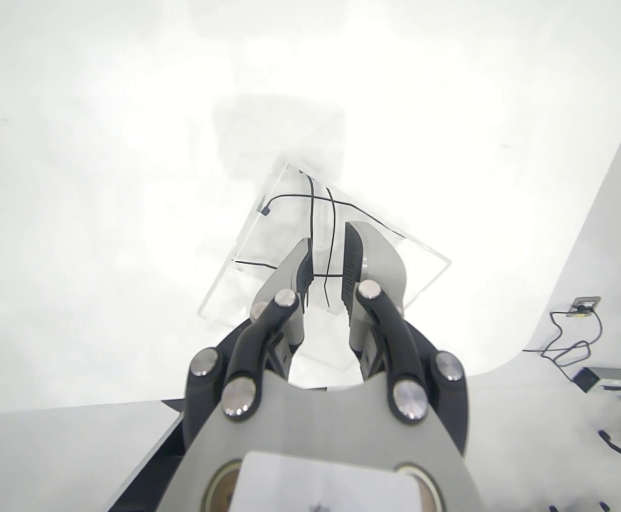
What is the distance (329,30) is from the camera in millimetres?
94

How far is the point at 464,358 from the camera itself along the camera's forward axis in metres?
0.203

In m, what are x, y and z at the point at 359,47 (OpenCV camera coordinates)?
(0.023, -0.099, 0.097)

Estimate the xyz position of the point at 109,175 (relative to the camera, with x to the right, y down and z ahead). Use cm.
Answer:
(-11.2, -4.6, 13.1)

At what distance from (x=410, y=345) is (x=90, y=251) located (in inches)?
7.67

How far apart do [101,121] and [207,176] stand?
0.177ft

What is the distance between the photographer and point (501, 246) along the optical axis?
147 mm

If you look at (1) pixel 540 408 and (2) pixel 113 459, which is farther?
(2) pixel 113 459

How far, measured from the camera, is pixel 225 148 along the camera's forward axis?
0.399 feet

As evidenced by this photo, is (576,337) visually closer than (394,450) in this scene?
No

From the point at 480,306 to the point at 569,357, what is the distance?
5.638 feet

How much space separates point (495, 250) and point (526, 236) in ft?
0.069

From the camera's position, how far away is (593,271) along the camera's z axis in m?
0.902

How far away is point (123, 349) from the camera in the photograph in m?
0.201

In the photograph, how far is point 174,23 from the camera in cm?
9.6

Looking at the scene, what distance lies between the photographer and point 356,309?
0.087 m

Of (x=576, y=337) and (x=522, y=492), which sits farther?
(x=522, y=492)
